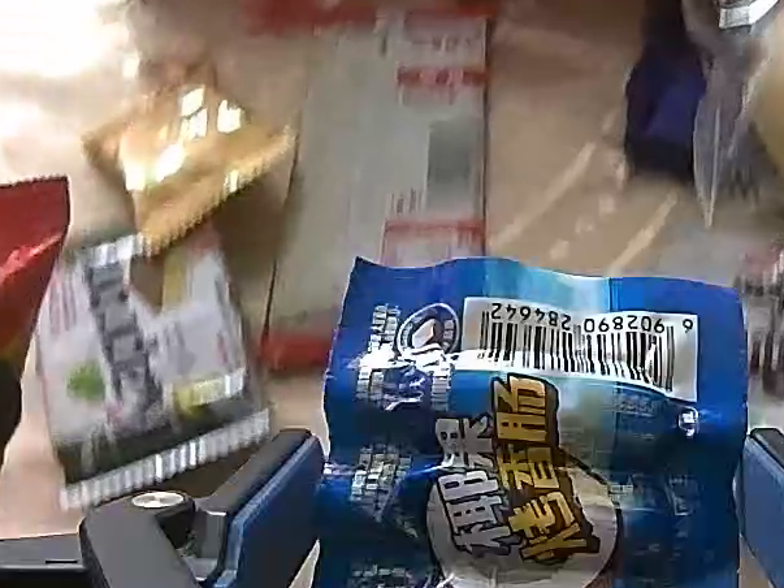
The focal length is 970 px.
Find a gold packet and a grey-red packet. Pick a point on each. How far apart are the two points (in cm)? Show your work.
Gold packet: at (189, 151), depth ≈ 26.4 cm
Grey-red packet: at (397, 158), depth ≈ 27.3 cm
Gap across the image ≈ 6.0 cm
Depth gap = 27.3 − 26.4 = 0.9 cm
Total distance = √(gap across the image² + depth gap²) = √(6.0² + 0.9²) = 6.1 cm
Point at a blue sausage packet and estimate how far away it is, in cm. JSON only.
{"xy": [527, 496], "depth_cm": 12.5}
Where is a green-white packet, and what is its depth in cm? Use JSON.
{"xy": [143, 353], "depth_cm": 22.9}
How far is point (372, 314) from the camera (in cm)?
13.9
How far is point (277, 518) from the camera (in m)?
0.110
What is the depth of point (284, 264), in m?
0.255
